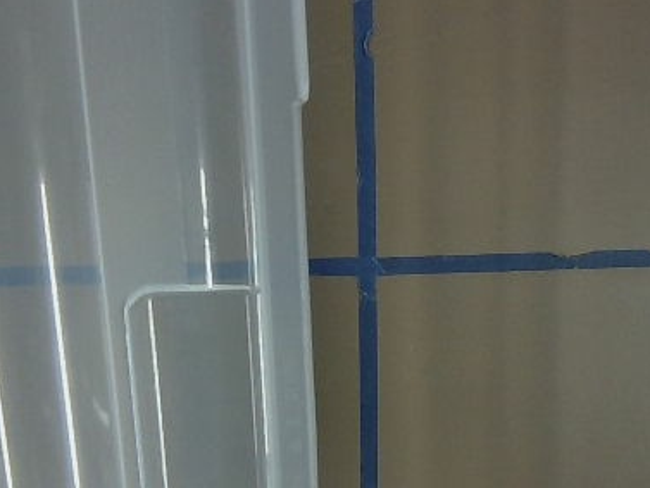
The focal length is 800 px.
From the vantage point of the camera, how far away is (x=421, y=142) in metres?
0.423

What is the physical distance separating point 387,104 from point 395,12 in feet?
0.148

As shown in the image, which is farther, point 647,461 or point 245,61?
point 647,461

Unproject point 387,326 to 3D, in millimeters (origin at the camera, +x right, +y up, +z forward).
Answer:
(34, -46, 439)

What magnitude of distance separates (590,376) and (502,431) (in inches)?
2.36

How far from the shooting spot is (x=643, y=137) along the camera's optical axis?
42.8cm

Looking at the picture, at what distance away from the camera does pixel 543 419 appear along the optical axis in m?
0.453

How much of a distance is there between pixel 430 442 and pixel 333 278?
112 millimetres

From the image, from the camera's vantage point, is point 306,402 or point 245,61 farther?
point 306,402

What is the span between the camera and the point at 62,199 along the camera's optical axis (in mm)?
419

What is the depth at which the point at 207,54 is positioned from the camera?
1.347 feet

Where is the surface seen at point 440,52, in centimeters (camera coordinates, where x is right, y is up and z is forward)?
(5.9, 9.8, 41.6)

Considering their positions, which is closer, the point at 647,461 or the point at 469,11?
the point at 469,11

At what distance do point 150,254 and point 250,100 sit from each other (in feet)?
0.311

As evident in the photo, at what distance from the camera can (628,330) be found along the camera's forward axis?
44.6cm

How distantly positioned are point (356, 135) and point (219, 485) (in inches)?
8.21

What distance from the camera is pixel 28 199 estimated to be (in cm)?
41.8

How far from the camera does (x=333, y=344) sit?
439mm

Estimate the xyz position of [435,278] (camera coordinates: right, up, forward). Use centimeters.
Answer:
(6.0, -1.9, 43.5)

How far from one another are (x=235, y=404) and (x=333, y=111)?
0.167 m

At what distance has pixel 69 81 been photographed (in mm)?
409
